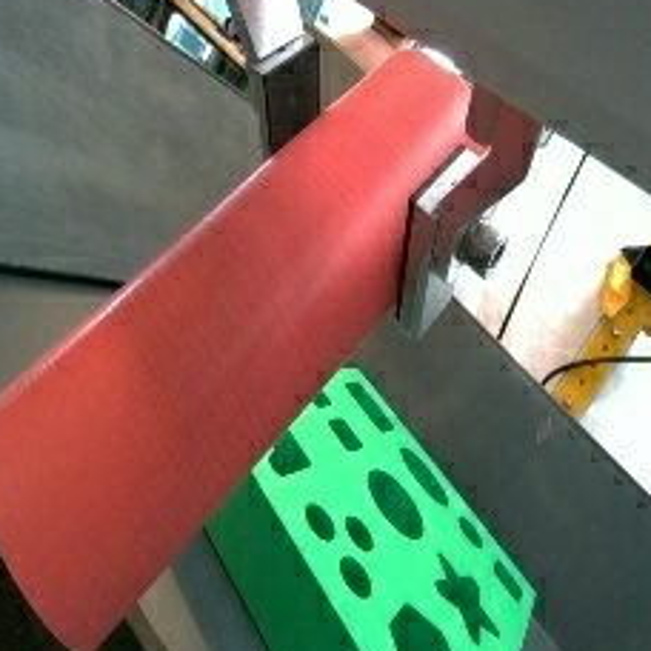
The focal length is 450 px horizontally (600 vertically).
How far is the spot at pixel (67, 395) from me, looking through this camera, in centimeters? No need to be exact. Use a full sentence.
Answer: The camera is separated from the spot at pixel (67, 395) by 9 centimeters.
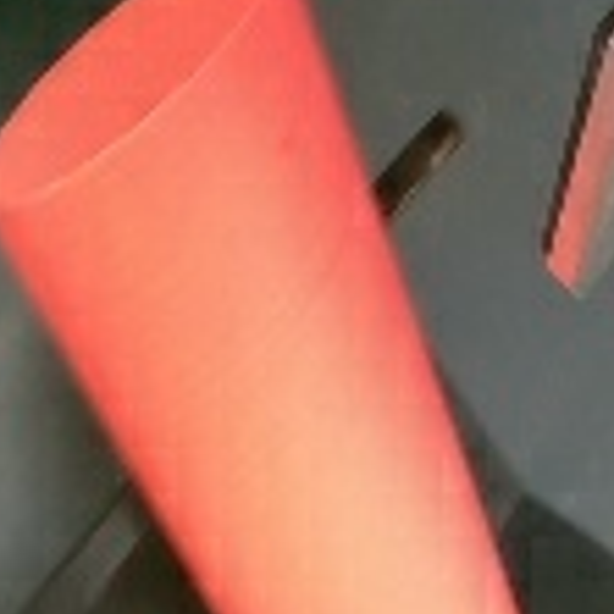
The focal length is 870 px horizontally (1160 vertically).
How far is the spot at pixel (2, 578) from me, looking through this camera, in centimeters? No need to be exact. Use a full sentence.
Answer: The camera is separated from the spot at pixel (2, 578) by 21 centimeters.
